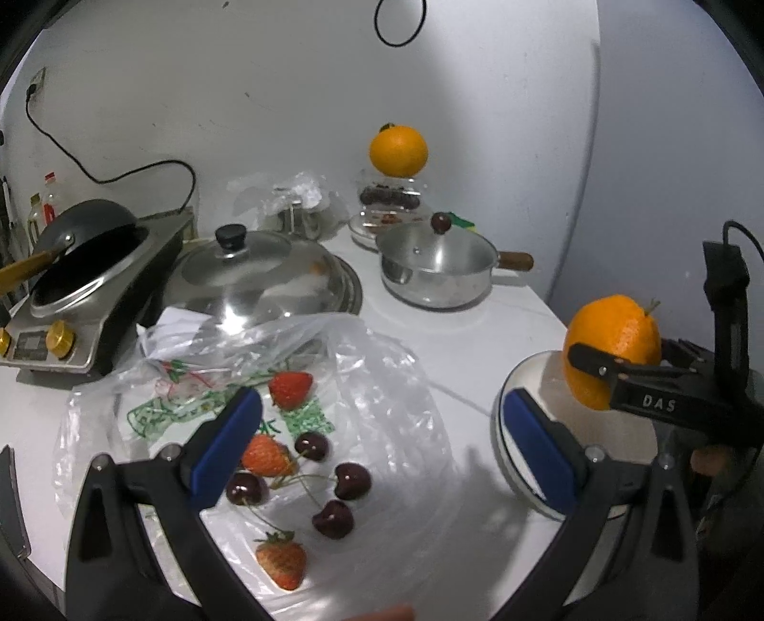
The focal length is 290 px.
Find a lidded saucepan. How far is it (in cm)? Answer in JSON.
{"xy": [437, 273], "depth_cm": 32.8}
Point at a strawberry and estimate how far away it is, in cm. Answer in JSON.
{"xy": [290, 390], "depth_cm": 23.4}
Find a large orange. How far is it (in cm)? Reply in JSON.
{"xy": [609, 328], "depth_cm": 16.4}
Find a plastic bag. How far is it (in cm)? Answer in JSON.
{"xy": [382, 382], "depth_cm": 20.7}
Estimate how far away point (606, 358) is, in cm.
14.5
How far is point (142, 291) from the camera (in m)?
0.316
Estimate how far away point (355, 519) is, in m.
0.168
